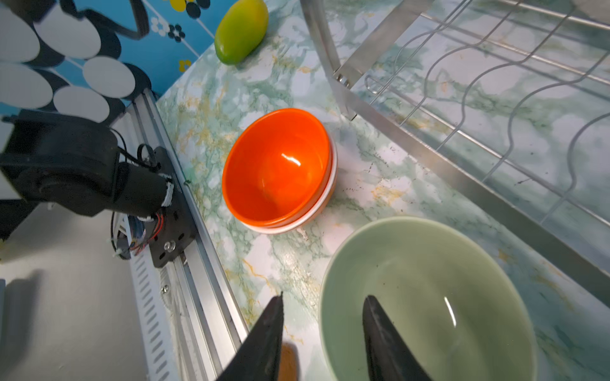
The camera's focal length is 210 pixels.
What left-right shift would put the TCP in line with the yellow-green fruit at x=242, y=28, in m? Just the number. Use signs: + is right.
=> -0.127
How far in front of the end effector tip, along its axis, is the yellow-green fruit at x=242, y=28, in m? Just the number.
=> 0.364
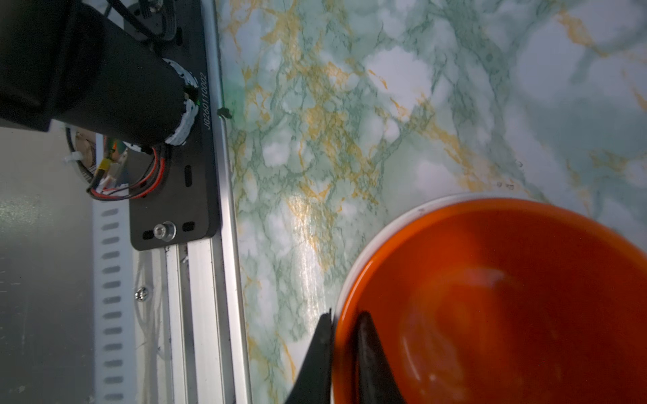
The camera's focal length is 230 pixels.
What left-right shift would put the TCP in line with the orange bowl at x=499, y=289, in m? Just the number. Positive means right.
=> 0.078
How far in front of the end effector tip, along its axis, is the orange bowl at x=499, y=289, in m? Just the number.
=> 0.017
